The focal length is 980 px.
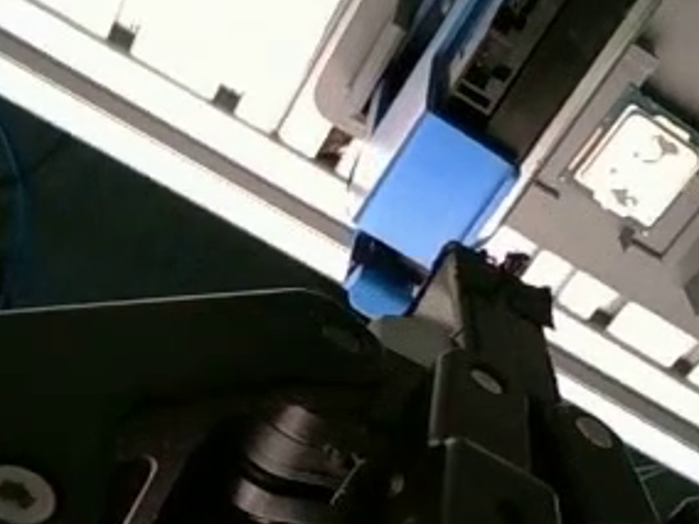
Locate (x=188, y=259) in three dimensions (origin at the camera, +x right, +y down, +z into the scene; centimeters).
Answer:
(-20.7, -0.1, 127.5)

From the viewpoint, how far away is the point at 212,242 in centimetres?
126.4

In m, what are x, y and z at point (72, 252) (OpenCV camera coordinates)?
(-0.357, -0.010, 1.282)

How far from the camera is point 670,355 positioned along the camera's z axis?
1.217ft

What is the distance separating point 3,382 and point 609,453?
2.92 inches

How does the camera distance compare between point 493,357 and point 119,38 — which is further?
point 119,38

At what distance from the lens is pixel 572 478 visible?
0.371 ft

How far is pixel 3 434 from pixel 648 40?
280 millimetres

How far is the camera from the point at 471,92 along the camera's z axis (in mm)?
180

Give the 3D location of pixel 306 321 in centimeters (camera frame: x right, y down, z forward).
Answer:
(-0.5, 0.7, 11.8)

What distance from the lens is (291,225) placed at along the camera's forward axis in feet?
1.186

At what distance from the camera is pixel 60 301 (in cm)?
131.2

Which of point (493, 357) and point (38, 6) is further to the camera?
point (38, 6)

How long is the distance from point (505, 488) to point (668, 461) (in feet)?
1.061

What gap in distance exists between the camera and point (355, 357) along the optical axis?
0.117m

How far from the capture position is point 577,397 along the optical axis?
38.1 cm

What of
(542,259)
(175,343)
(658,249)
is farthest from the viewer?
(542,259)

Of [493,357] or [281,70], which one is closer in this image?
[493,357]

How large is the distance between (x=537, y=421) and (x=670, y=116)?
0.712 feet

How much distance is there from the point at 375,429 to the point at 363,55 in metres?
0.231

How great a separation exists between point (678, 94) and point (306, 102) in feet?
0.405

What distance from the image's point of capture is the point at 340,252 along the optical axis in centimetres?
36.4

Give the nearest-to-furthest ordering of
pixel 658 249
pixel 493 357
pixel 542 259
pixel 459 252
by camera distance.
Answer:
pixel 493 357
pixel 459 252
pixel 658 249
pixel 542 259
